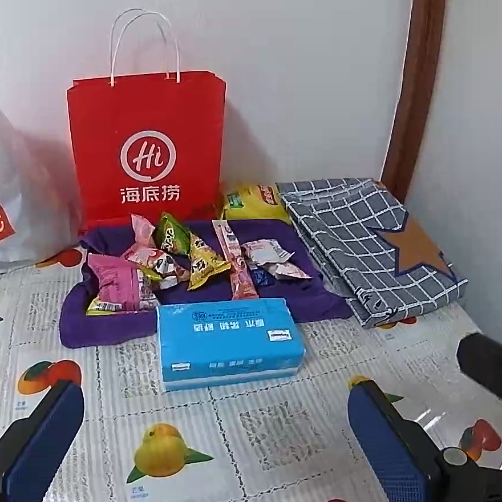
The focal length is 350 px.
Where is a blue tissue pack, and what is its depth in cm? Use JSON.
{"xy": [226, 342], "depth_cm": 36.5}
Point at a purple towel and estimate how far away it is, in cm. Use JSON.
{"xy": [308, 300], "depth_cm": 45.5}
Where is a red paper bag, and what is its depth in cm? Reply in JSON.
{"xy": [147, 133], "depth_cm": 47.2}
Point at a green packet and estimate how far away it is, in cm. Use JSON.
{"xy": [172, 237], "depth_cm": 53.1}
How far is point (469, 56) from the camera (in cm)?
44.7
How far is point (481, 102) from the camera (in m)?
0.47
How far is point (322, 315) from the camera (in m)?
0.47
